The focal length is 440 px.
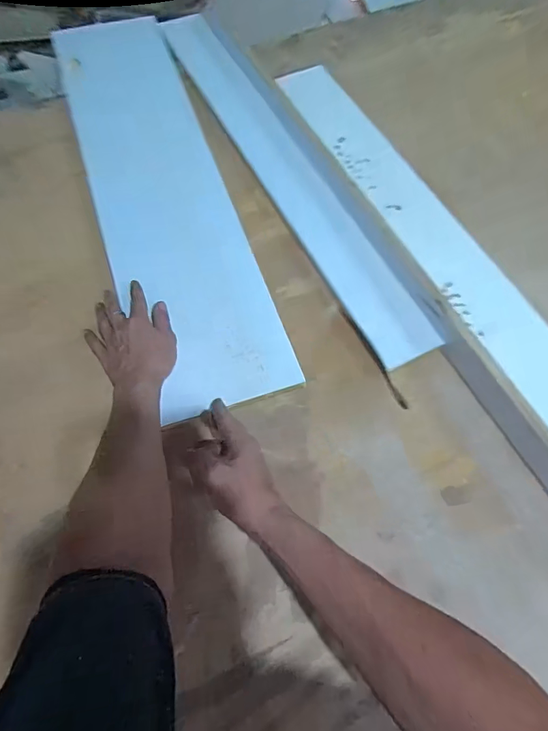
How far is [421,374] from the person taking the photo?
601mm

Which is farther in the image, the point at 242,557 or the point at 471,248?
the point at 471,248

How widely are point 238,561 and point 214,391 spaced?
199mm

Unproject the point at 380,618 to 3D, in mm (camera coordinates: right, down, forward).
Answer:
(80, 190, 334)

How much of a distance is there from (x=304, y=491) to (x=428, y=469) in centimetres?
16.1

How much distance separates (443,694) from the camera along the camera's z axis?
0.290 m

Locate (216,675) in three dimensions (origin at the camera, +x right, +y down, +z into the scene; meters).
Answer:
(-0.059, 0.314, 0.450)

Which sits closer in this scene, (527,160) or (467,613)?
(467,613)

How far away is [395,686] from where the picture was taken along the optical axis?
1.052ft

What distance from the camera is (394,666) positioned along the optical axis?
12.61 inches

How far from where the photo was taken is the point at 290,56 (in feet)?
2.961

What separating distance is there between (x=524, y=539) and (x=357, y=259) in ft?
1.363

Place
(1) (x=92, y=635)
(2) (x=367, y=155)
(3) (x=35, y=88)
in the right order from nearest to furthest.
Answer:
1. (1) (x=92, y=635)
2. (2) (x=367, y=155)
3. (3) (x=35, y=88)

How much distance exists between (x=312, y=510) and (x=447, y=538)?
162mm

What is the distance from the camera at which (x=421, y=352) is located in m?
0.595

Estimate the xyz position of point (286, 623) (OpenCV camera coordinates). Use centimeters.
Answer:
(1.4, 27.5, 47.2)

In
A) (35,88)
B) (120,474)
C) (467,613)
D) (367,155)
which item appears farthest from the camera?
(35,88)

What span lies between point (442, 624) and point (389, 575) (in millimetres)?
198

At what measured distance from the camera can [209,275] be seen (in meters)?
0.626

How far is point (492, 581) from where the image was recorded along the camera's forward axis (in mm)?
500

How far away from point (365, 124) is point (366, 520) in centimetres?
66.3

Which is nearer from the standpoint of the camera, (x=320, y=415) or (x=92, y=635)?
(x=92, y=635)

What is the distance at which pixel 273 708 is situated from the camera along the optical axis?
1.459 feet
